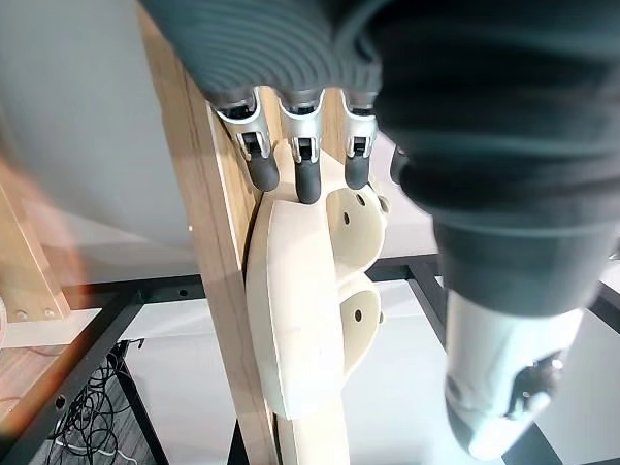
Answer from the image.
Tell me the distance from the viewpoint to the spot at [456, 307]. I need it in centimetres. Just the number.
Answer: 6.8
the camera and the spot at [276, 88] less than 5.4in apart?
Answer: Yes
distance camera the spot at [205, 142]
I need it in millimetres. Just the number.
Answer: 106
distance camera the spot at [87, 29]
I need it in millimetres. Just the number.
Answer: 305
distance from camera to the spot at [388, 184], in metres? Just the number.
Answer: 0.400
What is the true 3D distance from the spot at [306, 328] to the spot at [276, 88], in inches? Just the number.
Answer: 3.5
